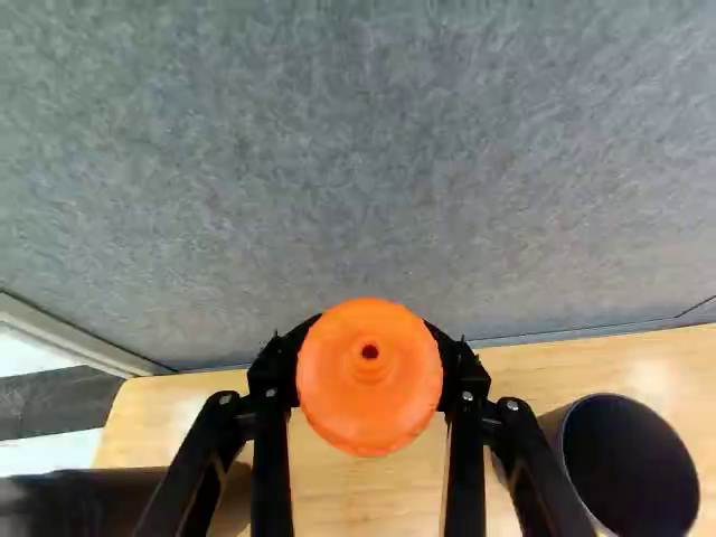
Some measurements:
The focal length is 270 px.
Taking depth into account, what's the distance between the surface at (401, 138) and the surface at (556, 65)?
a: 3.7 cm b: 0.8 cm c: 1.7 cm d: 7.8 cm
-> d
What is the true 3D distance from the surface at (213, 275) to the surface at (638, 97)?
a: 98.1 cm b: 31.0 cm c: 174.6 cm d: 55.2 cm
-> b
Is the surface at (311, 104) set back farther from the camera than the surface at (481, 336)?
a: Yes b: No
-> b
